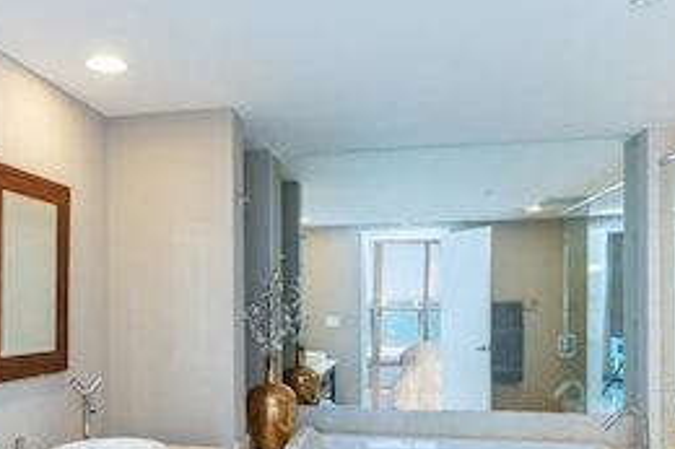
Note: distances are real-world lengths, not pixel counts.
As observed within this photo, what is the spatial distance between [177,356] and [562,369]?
2165mm

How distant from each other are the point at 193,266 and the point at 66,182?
2.14 feet

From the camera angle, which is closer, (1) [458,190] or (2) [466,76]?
(2) [466,76]

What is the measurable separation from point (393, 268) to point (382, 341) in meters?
0.43

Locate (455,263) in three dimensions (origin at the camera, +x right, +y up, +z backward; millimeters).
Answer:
(650, -258, -3967)

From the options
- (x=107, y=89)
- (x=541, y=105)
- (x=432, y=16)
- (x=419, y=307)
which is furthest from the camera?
(x=419, y=307)

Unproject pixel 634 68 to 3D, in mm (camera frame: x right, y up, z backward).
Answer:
(1066, 546, -2709)

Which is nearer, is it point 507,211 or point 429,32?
point 429,32

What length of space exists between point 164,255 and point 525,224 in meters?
2.15

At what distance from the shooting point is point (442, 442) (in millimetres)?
3578

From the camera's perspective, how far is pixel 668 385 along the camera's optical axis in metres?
3.43

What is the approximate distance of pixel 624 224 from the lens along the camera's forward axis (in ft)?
12.2

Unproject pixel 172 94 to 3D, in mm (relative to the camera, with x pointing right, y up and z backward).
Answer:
(-704, 520, -2757)

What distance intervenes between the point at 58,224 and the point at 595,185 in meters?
2.88

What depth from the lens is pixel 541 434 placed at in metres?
3.68

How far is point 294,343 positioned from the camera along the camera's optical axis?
12.7 feet

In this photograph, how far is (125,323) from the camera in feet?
9.59

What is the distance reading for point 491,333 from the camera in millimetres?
3876

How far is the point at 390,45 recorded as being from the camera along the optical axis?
235 centimetres

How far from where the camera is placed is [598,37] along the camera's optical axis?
238 cm

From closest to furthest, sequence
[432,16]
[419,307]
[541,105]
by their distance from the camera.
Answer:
[432,16] < [541,105] < [419,307]

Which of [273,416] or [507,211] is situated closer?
[273,416]

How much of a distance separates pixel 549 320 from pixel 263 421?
5.66ft
